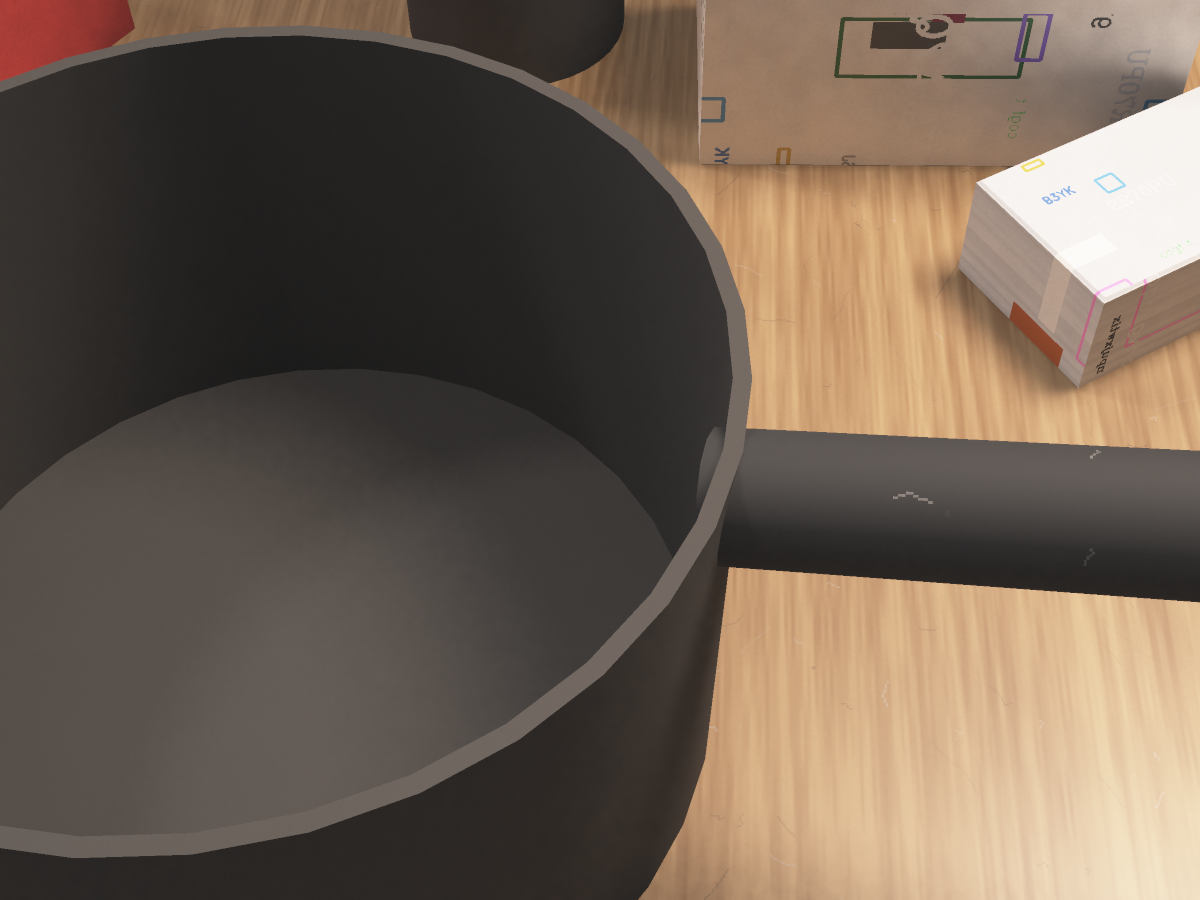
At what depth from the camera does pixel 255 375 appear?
1.271ft

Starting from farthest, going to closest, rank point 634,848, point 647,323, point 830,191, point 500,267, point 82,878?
1. point 830,191
2. point 500,267
3. point 647,323
4. point 634,848
5. point 82,878

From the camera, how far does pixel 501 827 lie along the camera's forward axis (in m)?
0.24

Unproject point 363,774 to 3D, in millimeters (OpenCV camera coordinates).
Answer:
(-45, 62, 324)

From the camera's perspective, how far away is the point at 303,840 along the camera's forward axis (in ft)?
0.72

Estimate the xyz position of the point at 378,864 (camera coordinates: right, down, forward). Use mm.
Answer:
(-30, 56, 231)

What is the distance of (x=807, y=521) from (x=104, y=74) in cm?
16.3

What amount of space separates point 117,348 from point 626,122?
0.15 meters

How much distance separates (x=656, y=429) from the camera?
339 mm

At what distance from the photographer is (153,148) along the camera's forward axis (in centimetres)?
33.5

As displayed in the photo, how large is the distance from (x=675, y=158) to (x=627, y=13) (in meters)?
0.06

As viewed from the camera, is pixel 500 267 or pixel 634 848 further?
pixel 500 267

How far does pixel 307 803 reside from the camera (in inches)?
12.60

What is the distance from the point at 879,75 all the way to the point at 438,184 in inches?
5.07

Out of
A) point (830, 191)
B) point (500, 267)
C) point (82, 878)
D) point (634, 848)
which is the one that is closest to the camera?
point (82, 878)

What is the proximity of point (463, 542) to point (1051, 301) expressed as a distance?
0.14m

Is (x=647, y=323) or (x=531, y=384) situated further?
(x=531, y=384)

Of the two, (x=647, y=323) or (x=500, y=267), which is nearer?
(x=647, y=323)

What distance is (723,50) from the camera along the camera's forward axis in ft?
1.34

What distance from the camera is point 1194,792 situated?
323 mm

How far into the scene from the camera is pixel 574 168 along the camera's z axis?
316 mm

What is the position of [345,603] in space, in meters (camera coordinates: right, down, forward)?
(-0.052, 0.031, 0.348)
